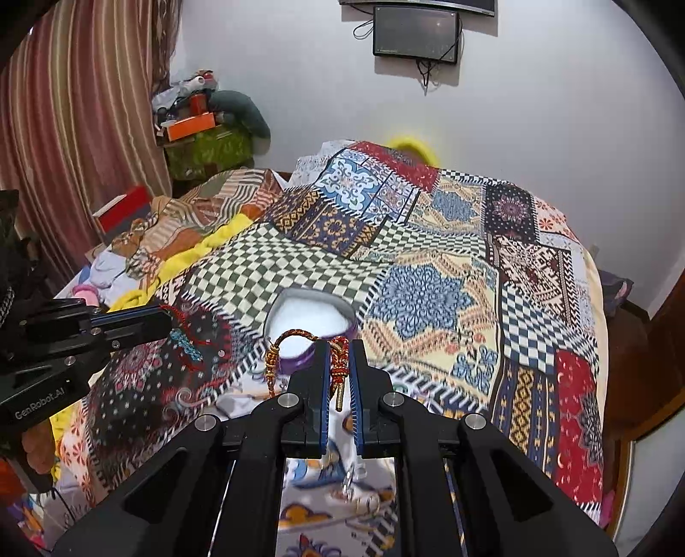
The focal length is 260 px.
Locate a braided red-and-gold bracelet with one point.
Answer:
[340,364]

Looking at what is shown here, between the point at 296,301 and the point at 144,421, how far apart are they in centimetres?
22.9

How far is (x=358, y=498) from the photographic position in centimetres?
14.1

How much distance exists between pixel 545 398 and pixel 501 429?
0.077m

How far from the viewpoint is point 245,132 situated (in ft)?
4.697

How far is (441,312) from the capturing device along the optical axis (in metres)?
0.296

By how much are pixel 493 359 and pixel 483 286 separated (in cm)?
12.3

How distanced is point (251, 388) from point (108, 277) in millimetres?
700

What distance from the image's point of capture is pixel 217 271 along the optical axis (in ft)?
1.216

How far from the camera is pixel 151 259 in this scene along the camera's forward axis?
645 mm

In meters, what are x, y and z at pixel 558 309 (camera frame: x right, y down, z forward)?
(0.403, 0.046, 0.346)

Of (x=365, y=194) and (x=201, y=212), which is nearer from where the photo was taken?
(x=365, y=194)

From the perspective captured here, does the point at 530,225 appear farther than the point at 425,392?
Yes

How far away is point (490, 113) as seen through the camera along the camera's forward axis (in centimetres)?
89.2

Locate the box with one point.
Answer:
(310, 325)

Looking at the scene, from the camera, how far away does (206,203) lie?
3.083ft

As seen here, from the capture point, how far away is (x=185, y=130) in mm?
1115

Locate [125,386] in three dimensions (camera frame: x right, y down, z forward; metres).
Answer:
(-0.255, 0.126, 0.230)

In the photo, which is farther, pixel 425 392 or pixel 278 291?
pixel 278 291
